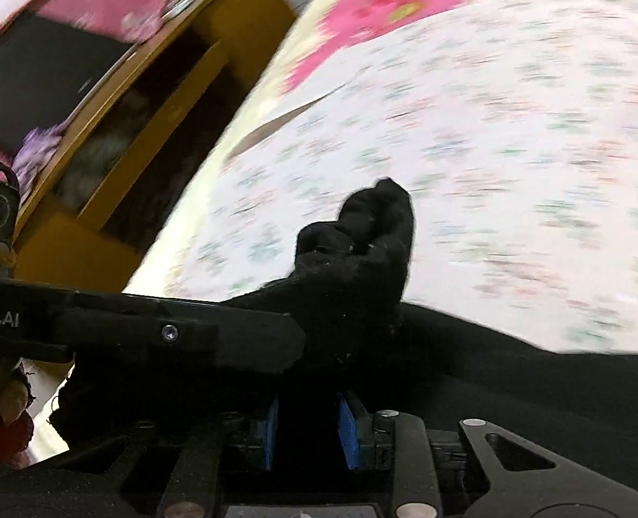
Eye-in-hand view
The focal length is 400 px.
what is distance of the spot at (288, 136) to the camera About 0.527 m.
Nearer to camera: the spot at (236, 266), or the spot at (528, 106)? The spot at (528, 106).
What is the Euclidean distance between the spot at (528, 106) and the spot at (236, 266)? About 0.362 m.
Based on this photo, what's the distance between the spot at (288, 136) and the spot at (45, 147)? About 0.694 m.
Give an estimate of the distance between the spot at (440, 223) and the spot at (108, 17). About 1.282 m.
Farther one, the spot at (108, 17) or the spot at (445, 179)? The spot at (108, 17).
Range to the spot at (440, 223)? About 0.325 m.
